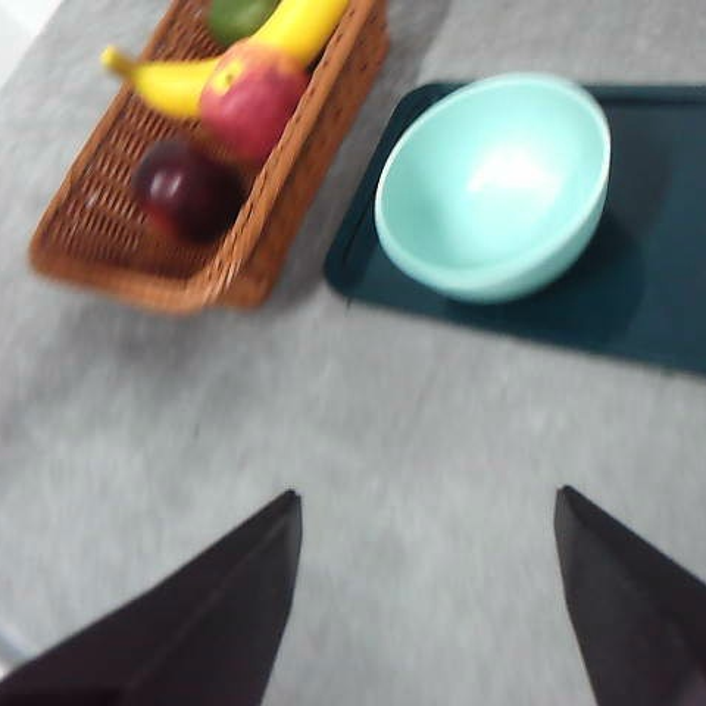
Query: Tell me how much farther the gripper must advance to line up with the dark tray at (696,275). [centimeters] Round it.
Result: It's 21cm.
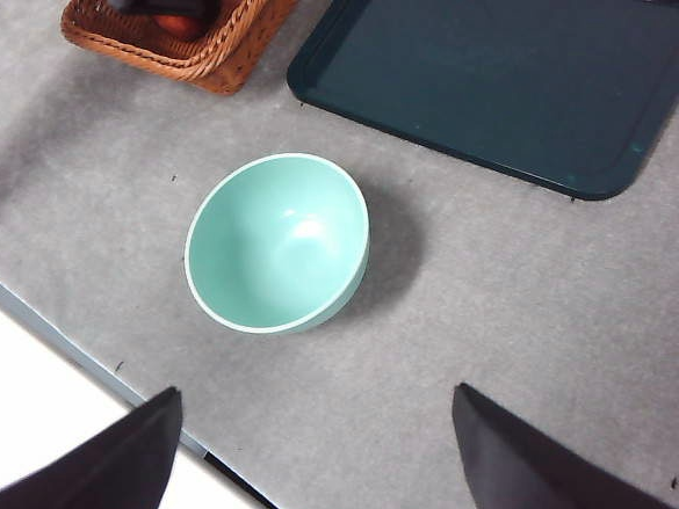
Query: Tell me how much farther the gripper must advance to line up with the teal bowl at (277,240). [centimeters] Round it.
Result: It's 25cm.
